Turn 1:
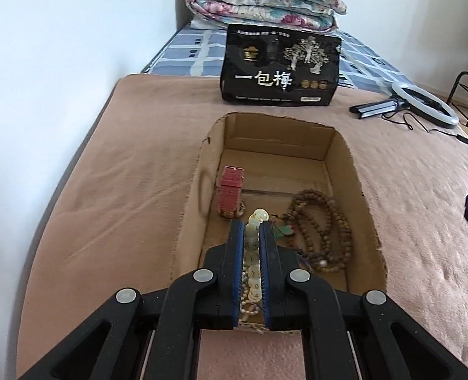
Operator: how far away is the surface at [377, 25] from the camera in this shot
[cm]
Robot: 122.4 centimetres
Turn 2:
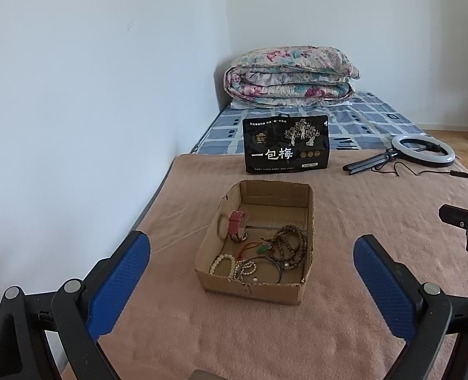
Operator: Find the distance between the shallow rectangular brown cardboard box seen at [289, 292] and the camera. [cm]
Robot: 31.7 centimetres
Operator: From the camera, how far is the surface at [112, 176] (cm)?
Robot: 47.9 centimetres
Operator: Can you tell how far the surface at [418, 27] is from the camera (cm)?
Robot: 115.6 centimetres
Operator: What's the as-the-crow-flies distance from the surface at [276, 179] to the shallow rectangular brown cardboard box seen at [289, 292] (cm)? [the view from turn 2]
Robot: 37.6 centimetres
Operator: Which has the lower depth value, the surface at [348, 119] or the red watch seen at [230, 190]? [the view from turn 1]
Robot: the red watch seen at [230, 190]
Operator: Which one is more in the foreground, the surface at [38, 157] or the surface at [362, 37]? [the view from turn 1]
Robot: the surface at [38, 157]
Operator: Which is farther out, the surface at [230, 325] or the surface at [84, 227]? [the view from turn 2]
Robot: the surface at [84, 227]
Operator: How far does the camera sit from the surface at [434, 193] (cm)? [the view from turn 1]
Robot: 32.2 centimetres
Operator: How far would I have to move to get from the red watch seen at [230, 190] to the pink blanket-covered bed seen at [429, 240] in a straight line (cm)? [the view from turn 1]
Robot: 28.5 centimetres
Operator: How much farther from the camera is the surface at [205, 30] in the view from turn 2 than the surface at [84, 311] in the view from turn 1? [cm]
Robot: 80.8 centimetres
